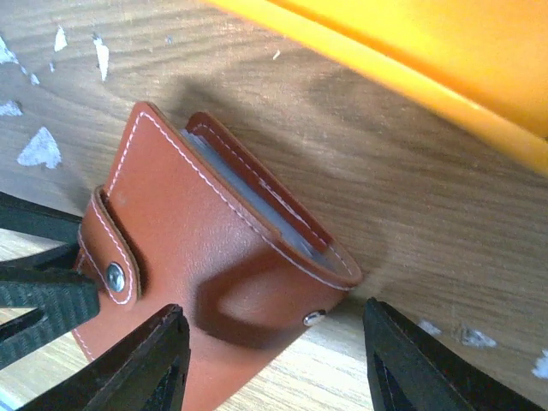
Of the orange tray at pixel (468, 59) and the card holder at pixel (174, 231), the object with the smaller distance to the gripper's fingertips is the card holder.
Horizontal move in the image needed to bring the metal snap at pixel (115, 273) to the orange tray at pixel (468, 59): right.
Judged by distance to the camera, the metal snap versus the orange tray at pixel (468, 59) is farther.
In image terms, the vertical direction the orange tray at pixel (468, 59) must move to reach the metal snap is down.
